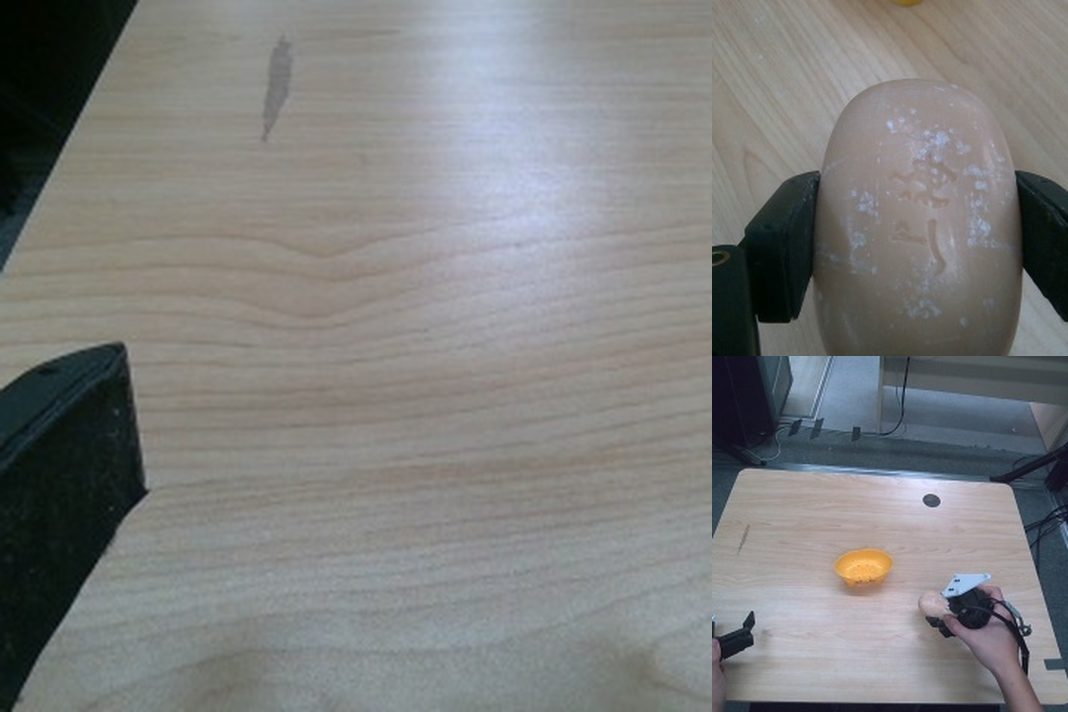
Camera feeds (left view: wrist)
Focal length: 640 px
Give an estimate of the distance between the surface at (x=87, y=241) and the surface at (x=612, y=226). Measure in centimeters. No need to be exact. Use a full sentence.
The distance from the surface at (x=87, y=241) to the surface at (x=612, y=226) is 17 cm.
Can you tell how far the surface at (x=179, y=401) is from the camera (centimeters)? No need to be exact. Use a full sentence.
Judging by eye, the surface at (x=179, y=401) is 17 cm from the camera.
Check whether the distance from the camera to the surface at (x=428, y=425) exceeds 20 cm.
No
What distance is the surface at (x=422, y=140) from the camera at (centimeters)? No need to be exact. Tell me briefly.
The camera depth at the surface at (x=422, y=140) is 25 cm.
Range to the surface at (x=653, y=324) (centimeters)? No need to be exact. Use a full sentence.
The distance from the camera to the surface at (x=653, y=324) is 18 cm.
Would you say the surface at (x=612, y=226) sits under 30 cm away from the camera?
Yes
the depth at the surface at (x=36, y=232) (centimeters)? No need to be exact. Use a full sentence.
Seen from the camera, the surface at (x=36, y=232) lies at a depth of 21 cm.
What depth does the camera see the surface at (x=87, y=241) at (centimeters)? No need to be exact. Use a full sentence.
The range from the camera to the surface at (x=87, y=241) is 21 cm.
